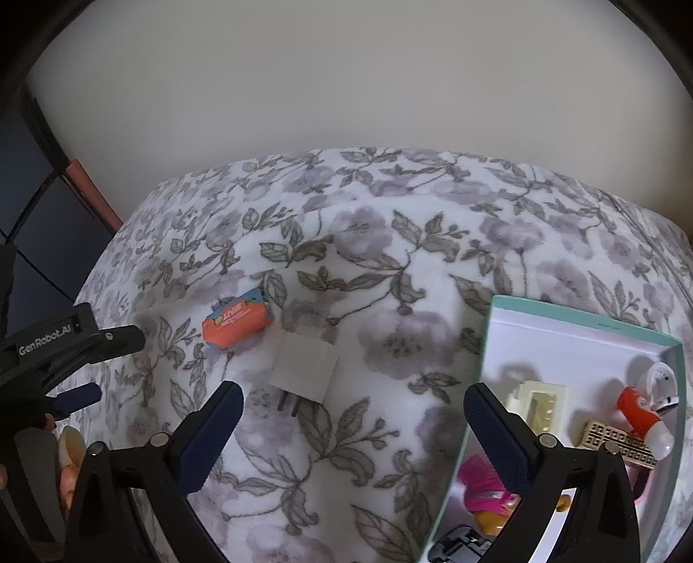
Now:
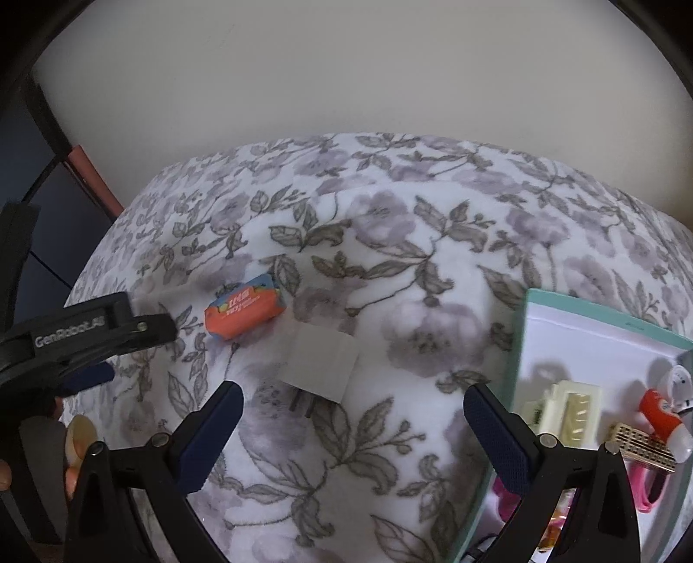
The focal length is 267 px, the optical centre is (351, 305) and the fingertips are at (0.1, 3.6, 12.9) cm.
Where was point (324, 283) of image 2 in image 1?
[308, 296]
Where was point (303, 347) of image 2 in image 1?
[290, 354]
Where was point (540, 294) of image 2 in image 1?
[507, 300]
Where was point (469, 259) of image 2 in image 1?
[442, 269]
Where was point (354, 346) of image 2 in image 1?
[335, 352]
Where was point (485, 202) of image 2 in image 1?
[460, 212]
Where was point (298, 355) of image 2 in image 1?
[284, 361]
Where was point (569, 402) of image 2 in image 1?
[536, 401]
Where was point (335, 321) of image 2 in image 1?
[318, 330]
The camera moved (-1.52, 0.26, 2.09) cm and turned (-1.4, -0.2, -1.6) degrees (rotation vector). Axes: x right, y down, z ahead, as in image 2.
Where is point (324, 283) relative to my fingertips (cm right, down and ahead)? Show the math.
Same point in image 1: (308, 296)
Lens distortion: small
With the camera's turn undone = (308, 296) rotated by (1.4, 0.2, 1.6) degrees = (309, 288)
Shift in x = 309 - 324 = -15 px
Pixels from centre = 309 - 351 = -42 px
Depth = (focal length * move right - pixels from centre * move ahead) / shift = (267 * (-1.52) - (-42) * 2.09) / (-15) = (-405.84 - (-87.78)) / (-15) = -318.06 / (-15) = 21.2 cm
Right of the camera = (x - centre x) * depth / focal length = (324 - 351) * 21.2 / 267 = -2.1 cm
Down from the camera = (y - centre y) * depth / focal length = (283 - 305) * 21.2 / 267 = -1.7 cm
From the fingertips = (right, down, depth) - fingertips = (-2.1, -1.7, 21.2) - (0.1, 3.6, 12.9) = (-2.2, -5.3, 8.3) cm
If I closed now, would that point be between the fingertips? no
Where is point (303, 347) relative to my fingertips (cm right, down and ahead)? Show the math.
Same point in image 1: (290, 354)
Lens distortion: too large to triangulate
Estimated depth: about 16.6 cm
Right of the camera = (x - centre x) * depth / focal length = (303 - 351) * 16.6 / 267 = -3.0 cm
Down from the camera = (y - centre y) * depth / focal length = (347 - 305) * 16.6 / 267 = 2.6 cm
From the fingertips = (right, down, depth) - fingertips = (-3.0, 2.6, 16.6) - (0.1, 3.6, 12.9) = (-3.1, -1.0, 3.7) cm
If I closed now, would that point be between the fingertips? no
